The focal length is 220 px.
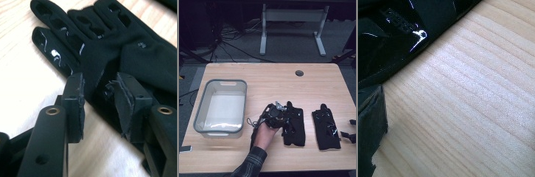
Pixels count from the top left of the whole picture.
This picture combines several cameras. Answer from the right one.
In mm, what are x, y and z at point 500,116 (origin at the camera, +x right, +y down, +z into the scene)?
(28, 14, 112)

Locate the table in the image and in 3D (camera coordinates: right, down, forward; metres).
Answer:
(521, 60), at (0.043, -0.016, 0.122)

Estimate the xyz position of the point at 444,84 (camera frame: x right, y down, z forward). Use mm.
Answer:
(-1, -2, 120)

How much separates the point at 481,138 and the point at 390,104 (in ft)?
0.167

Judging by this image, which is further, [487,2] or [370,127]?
[487,2]

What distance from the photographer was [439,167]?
103mm

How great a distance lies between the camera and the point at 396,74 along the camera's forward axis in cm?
12.4

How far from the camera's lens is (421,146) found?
0.107 metres

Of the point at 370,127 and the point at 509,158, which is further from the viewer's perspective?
the point at 509,158

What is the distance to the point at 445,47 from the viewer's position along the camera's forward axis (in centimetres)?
13.0

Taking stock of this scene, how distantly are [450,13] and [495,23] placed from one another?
29 millimetres

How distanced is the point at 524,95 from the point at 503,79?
0.014 meters

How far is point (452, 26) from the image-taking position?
13.6cm

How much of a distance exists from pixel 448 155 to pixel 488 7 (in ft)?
0.313

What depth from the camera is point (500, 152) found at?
105mm

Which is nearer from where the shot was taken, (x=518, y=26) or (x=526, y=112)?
(x=526, y=112)

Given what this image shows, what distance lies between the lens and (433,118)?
0.113m

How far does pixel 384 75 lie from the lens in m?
0.120
